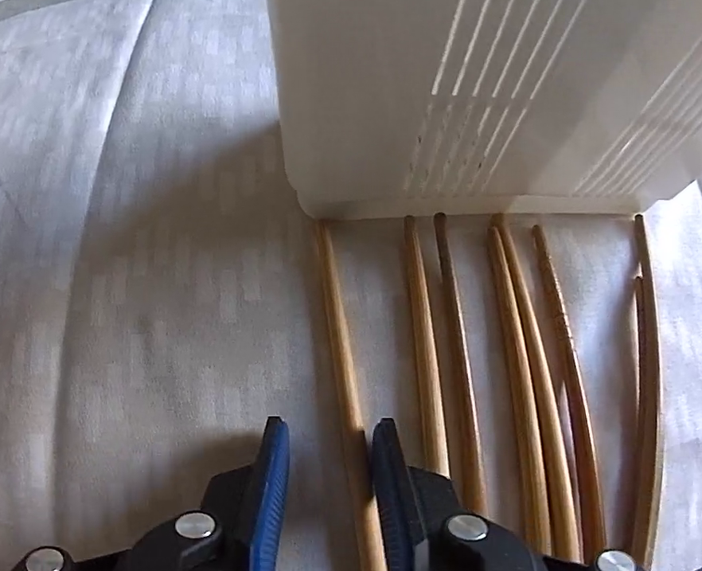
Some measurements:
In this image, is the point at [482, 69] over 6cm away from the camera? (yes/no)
yes
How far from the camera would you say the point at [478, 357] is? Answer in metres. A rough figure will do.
~0.14m
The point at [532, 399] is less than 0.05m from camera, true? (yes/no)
no
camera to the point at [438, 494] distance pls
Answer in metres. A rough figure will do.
~0.09m
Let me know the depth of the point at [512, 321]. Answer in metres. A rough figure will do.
~0.14m
